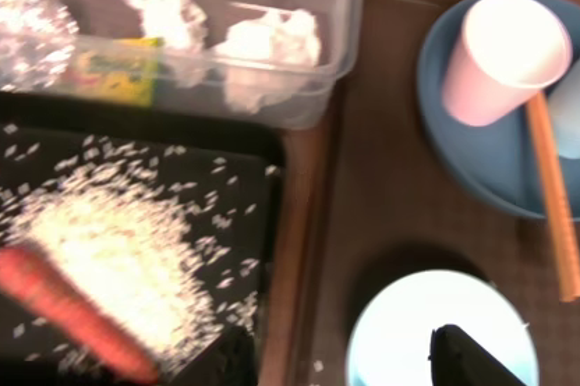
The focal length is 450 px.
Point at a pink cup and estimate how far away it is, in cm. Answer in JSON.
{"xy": [510, 57], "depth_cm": 33.8}
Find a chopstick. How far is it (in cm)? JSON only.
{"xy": [566, 252], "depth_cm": 29.1}
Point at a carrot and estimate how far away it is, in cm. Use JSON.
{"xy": [24, 276], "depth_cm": 27.9}
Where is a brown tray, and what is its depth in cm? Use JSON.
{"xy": [406, 225], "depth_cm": 35.0}
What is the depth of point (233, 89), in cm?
30.0
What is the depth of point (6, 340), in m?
0.287
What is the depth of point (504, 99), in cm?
31.8
